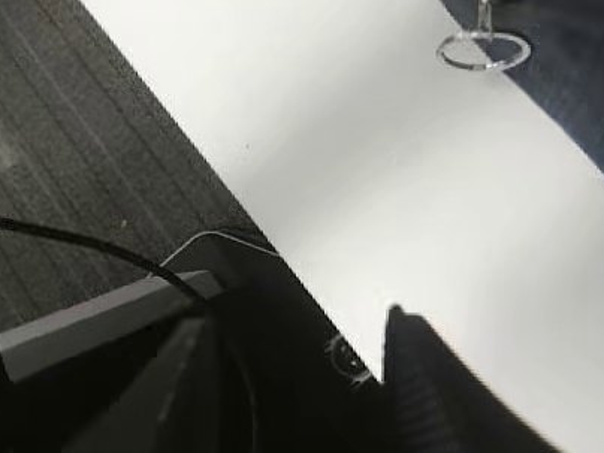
Question: Quick one: the surface at x=175, y=256 nearer the lens than the white table @ x=316, y=102?
Answer: no

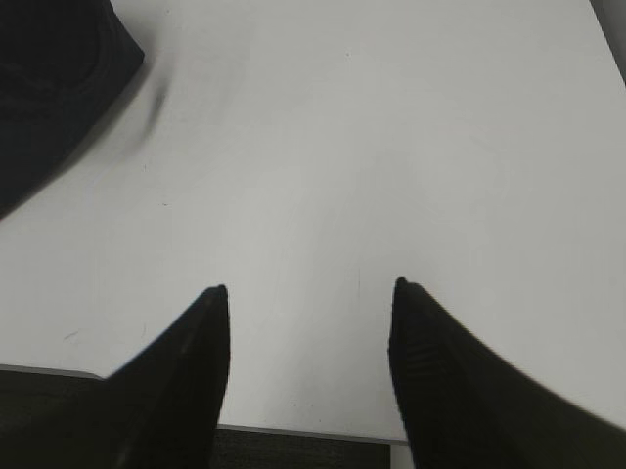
Question: Quick one: the lunch bag @ x=54, y=88 nearer the lens than the table @ x=294, y=425?
Answer: no

